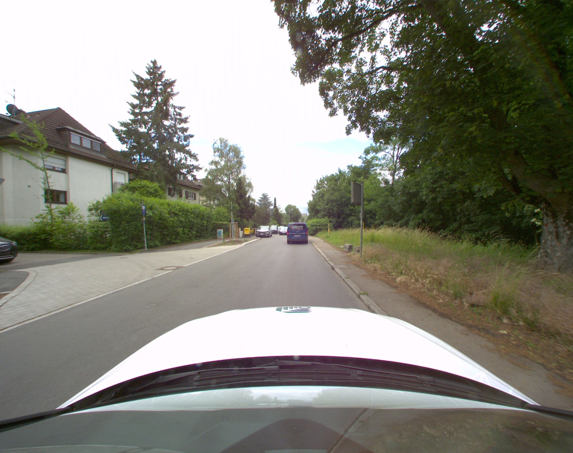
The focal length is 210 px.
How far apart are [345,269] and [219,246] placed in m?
12.6

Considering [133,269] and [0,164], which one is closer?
[133,269]

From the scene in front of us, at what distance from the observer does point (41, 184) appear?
1730 cm

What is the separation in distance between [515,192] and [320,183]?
60553mm

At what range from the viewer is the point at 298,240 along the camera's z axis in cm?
1812

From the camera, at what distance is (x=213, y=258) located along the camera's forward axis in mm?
10477

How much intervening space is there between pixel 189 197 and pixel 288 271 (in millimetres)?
35942

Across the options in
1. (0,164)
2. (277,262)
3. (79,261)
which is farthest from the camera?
(0,164)

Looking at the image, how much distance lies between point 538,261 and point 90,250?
2045 cm

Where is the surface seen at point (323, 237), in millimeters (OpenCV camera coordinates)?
(3557, 1320, 23491)

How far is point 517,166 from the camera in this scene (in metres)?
5.43

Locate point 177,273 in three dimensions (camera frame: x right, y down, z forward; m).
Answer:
(-3.75, 1.59, 7.12)

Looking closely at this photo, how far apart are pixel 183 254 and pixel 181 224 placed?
8.09 metres

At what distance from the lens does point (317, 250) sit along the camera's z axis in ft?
43.8

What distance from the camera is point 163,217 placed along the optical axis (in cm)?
1553

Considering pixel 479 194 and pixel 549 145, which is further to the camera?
pixel 479 194

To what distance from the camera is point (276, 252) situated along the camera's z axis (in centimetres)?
1282

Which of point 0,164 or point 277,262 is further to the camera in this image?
point 0,164

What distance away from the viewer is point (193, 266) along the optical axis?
27.2ft

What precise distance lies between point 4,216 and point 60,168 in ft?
16.9

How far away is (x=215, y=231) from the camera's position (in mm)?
26719

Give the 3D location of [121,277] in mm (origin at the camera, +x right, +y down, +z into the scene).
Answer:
(-5234, 1582, 6623)

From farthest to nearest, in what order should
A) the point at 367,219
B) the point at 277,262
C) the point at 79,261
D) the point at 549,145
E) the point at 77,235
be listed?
the point at 367,219 > the point at 77,235 > the point at 79,261 > the point at 277,262 > the point at 549,145
